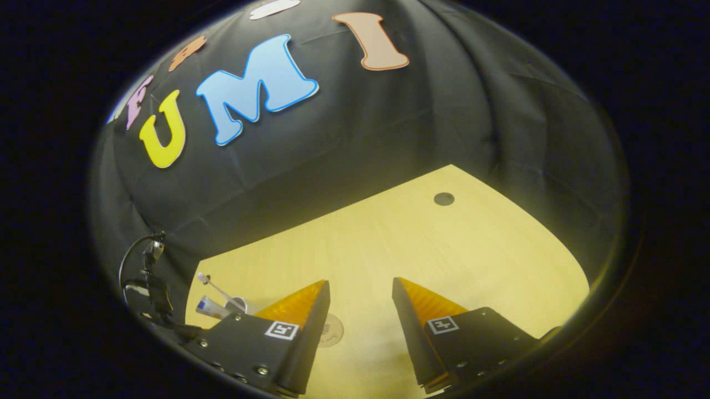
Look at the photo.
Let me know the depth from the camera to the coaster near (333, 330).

9.3 in.

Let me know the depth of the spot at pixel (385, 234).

15.5 in.

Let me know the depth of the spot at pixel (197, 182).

17.3 in.

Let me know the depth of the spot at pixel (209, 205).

19.7 in.

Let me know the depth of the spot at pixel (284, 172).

18.7 in.

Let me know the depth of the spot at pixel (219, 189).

18.7 in.

